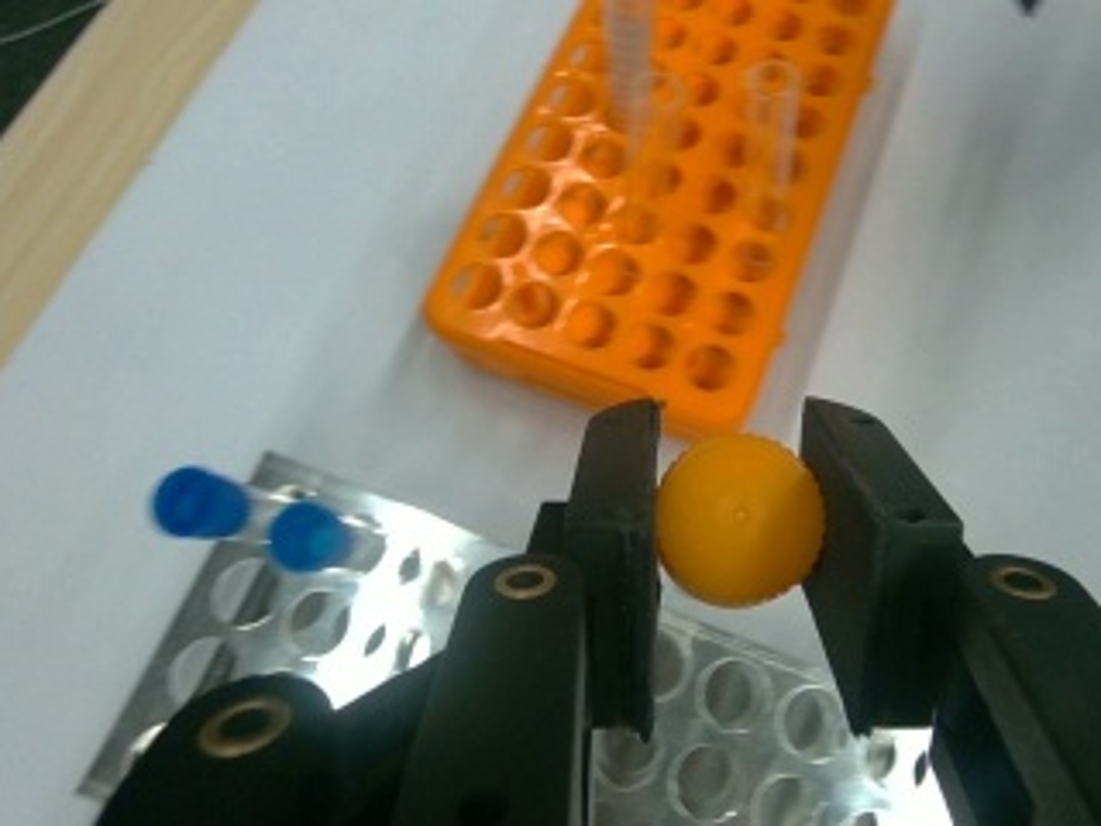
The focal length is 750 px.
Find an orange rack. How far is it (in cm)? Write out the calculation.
Location: (614, 294)
Edges: (518, 126), (814, 228)
Span in pixels = √((814 - 518)² + (228 - 126)²) = 313 px
Physical span ≈ 12.2 cm
Depth = focal length · physical span / span in pixels = 750 · 12.2 / 313 = 29.2 cm
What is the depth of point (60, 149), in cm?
37.4
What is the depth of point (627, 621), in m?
0.076
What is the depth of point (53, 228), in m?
0.359
